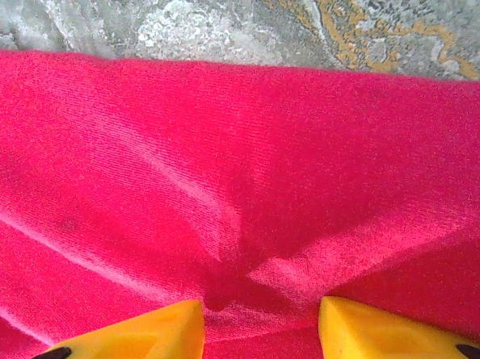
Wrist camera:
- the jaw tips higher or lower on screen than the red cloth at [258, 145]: lower
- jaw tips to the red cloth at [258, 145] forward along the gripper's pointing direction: 12 mm
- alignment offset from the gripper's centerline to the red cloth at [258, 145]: 1 mm to the left; 48 mm up
